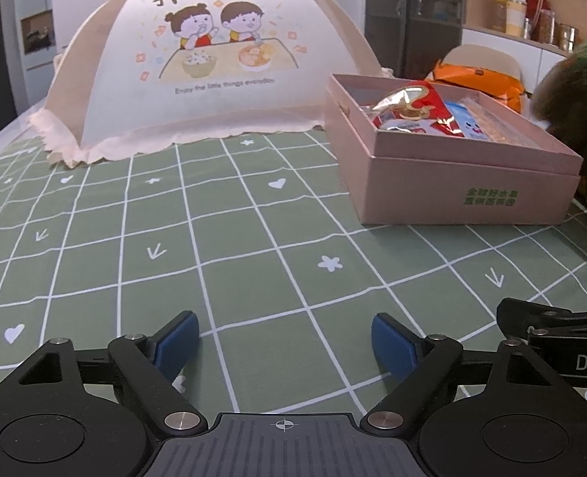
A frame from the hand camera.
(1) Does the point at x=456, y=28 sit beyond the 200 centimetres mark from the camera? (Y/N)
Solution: N
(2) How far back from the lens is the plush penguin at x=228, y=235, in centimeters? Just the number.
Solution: Not visible
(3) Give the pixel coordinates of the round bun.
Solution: No round bun in view
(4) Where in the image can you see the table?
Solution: x=236, y=233
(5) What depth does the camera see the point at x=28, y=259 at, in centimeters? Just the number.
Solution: 19.1
